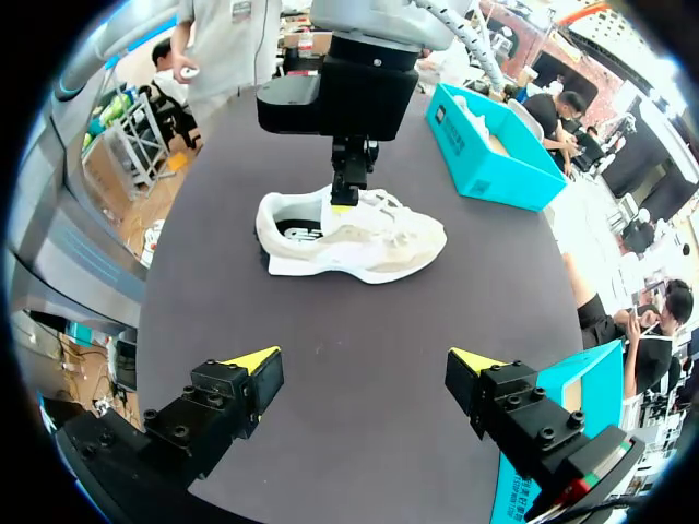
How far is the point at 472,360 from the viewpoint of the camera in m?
0.09

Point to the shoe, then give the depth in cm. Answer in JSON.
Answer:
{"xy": [371, 236], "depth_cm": 27.9}

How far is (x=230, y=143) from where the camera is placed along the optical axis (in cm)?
44.9

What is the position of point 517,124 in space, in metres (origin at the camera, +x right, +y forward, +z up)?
(0.500, 0.524, 0.474)

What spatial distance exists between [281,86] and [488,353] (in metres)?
0.45

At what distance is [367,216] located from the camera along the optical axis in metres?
0.29

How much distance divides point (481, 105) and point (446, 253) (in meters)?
0.58

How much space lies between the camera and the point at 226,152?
0.43 metres

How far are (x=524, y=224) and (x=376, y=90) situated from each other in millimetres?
545

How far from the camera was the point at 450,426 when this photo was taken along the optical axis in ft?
0.91

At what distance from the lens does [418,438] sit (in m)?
0.27

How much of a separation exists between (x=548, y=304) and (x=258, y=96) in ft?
1.99

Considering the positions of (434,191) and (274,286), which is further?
(434,191)

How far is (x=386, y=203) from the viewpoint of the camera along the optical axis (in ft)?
1.02

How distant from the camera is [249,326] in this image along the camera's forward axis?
29.9cm

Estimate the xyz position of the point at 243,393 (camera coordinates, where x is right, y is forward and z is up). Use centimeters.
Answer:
(-4.3, 6.4, -4.4)

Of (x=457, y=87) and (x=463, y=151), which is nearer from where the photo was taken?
(x=463, y=151)

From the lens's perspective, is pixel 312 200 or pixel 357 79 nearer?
pixel 357 79
